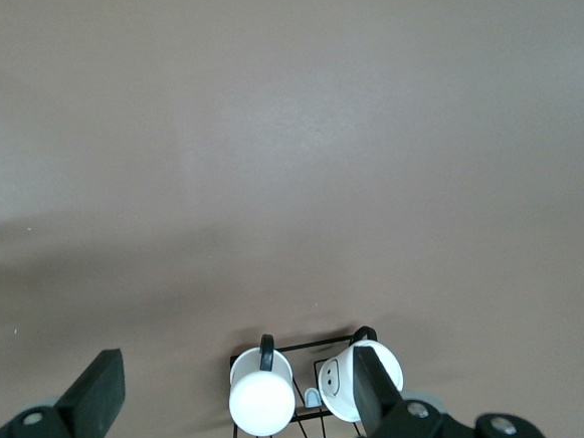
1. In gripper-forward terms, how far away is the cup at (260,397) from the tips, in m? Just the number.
0.317
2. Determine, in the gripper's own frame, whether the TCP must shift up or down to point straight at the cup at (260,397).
down
